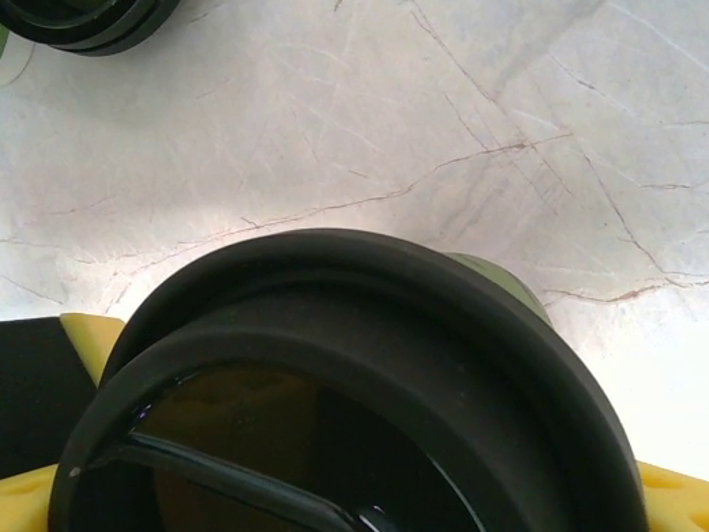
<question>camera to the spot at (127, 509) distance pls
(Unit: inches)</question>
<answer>2.9 inches</answer>
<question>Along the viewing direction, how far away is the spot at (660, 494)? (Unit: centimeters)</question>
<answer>7.4 centimeters</answer>
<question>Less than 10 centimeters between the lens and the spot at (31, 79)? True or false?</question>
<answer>false</answer>
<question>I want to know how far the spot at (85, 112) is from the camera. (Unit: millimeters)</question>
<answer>224 millimeters</answer>
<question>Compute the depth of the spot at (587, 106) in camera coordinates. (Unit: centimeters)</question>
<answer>15.6 centimeters</answer>
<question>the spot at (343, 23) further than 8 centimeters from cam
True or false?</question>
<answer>true</answer>
